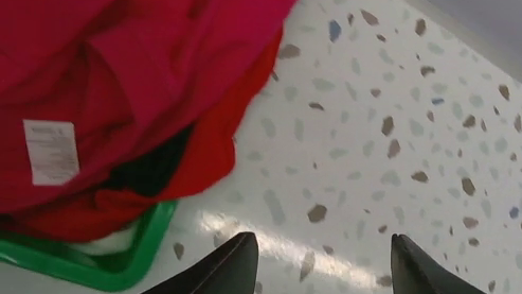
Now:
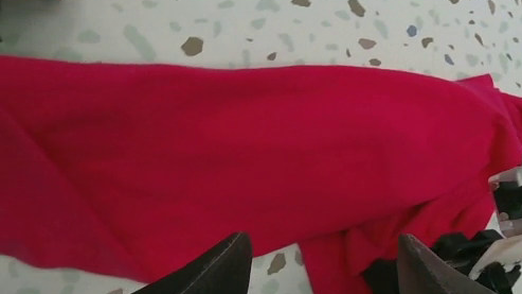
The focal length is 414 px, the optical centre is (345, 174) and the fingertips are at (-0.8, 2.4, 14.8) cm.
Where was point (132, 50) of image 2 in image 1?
[266, 212]
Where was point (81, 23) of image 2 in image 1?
[231, 185]
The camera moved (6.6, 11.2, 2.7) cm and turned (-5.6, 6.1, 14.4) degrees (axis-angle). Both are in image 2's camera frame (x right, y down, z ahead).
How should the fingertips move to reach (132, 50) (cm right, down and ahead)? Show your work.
Match in image 1: (266, 212)
Lens distortion: small
With the camera's turn undone = (266, 212) rotated by (5.6, -6.1, -14.4) degrees = (228, 197)
Shift in y = 197 − 50 = 147 px
Pixels from centre = 197 − 174 = 23 px
Depth = (focal length × move down − pixels from centre × move ahead) ÷ shift = (414 × 11.2 − 23 × 2.7) ÷ 147 = (4636.8 − 62.1) ÷ 147 = 4574.7 ÷ 147 = 31.1 cm
Right of the camera ≈ -16.1 cm
Down from the camera ≈ -9.4 cm
Offset = (right, down, depth) − fingertips = (-16.1, -9.4, 31.1) − (-0.8, 2.4, 14.8) = (-15.3, -11.8, 16.3) cm
Would closing now pinch that exact spot? no
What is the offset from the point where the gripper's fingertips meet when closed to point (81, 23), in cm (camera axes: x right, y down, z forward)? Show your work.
Match in image 1: (231, 185)
Lens distortion: small
With the camera's turn undone = (231, 185) rotated by (5.6, -6.1, -14.4) degrees = (184, 179)
Shift in y = 179 − 23 = 156 px
Pixels from centre = 179 − 174 = 5 px
Depth = (focal length × move down − pixels from centre × move ahead) ÷ shift = (414 × 11.2 − 5 × 2.7) ÷ 156 = (4636.8 − 13.5) ÷ 156 = 4623.3 ÷ 156 = 29.6 cm
Right of the camera ≈ -19.2 cm
Down from the camera ≈ -10.9 cm
Offset = (right, down, depth) − fingertips = (-19.2, -10.9, 29.6) − (-0.8, 2.4, 14.8) = (-18.4, -13.3, 14.8) cm
Would closing now pinch that exact spot? no
